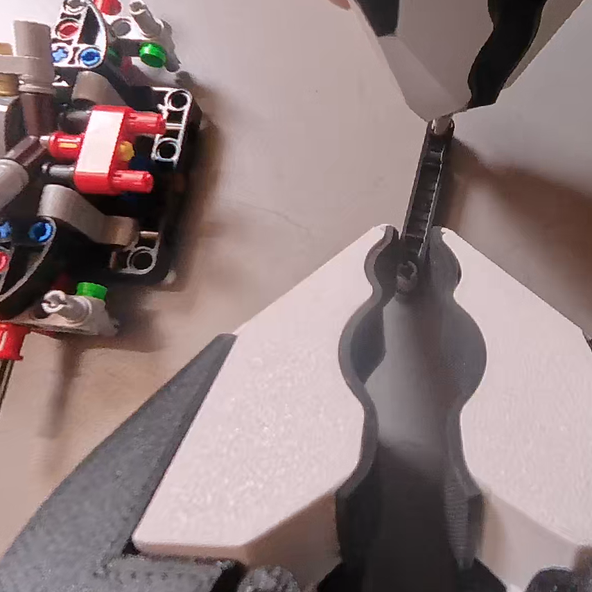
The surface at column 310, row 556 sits 7 cm from the camera.
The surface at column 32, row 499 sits 15 cm from the camera.
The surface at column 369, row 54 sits 17 cm from the camera.
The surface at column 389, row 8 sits 8 cm from the camera.
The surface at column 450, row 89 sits 11 cm from the camera.
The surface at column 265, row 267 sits 16 cm from the camera.
